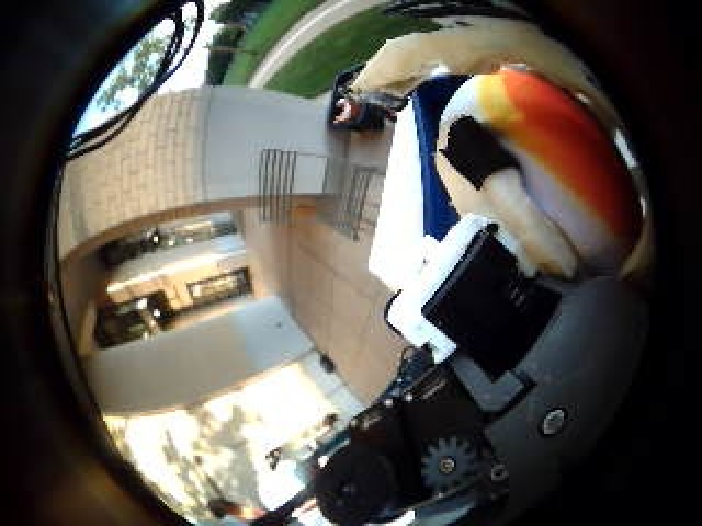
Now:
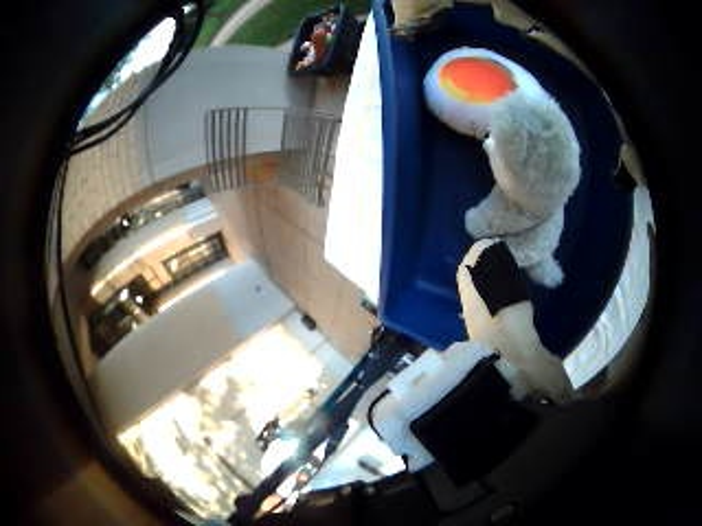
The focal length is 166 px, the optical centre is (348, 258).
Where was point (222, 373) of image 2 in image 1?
[230, 401]
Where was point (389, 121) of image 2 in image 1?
[425, 161]
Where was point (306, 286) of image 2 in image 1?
[328, 325]
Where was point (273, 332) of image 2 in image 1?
[289, 369]
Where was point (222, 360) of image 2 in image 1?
[232, 388]
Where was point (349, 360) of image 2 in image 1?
[367, 407]
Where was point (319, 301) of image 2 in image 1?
[340, 341]
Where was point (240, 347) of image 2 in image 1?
[252, 379]
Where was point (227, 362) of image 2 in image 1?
[236, 392]
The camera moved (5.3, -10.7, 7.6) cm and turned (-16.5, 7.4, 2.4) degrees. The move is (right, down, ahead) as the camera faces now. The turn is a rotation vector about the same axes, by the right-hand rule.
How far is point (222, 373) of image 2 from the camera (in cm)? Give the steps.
Same point in image 1: (230, 401)
Lens distortion: too large to triangulate
Depth ≈ 206.7 cm
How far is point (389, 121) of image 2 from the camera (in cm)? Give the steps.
Same point in image 1: (425, 161)
Lens distortion: too large to triangulate
Depth ≈ 10.7 cm
